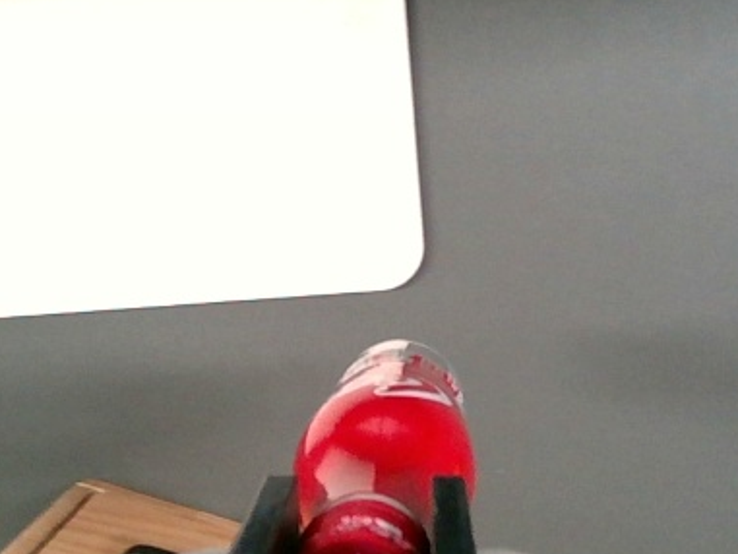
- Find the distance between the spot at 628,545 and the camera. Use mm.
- 624 mm
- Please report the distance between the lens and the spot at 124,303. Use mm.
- 608 mm
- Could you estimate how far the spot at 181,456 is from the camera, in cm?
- 62.9 cm
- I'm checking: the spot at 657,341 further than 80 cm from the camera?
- no
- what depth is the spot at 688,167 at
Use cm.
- 56.6 cm
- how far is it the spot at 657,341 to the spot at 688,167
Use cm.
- 14.1 cm
